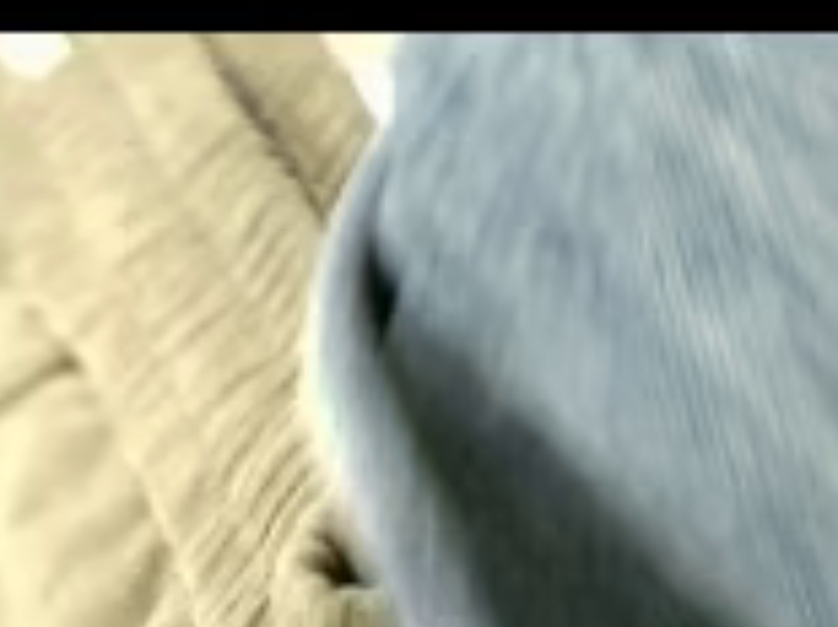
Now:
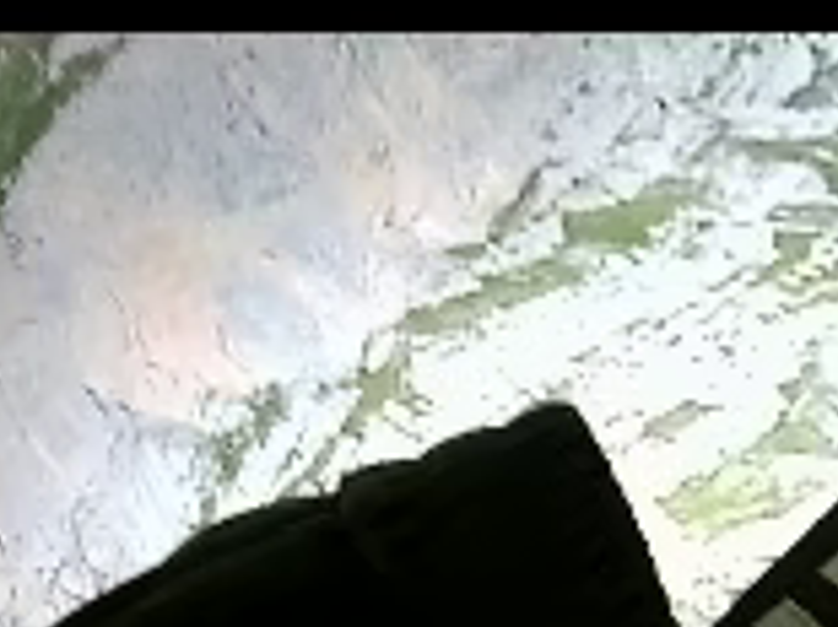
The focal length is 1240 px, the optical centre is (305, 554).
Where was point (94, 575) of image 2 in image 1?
out of view
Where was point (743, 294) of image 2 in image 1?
out of view
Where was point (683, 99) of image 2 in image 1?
out of view
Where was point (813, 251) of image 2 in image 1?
out of view
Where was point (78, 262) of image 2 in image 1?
out of view
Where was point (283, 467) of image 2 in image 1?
out of view
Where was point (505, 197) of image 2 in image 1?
out of view
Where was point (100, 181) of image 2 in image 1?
out of view
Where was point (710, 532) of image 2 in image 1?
out of view
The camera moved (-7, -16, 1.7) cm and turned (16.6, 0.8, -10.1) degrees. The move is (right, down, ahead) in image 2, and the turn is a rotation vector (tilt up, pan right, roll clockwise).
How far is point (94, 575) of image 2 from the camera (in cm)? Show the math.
In image 1: out of view, so can't triangulate
Depth ~ 39.2 cm
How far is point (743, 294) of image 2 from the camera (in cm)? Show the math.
In image 1: out of view, so can't triangulate
Depth ~ 33.3 cm
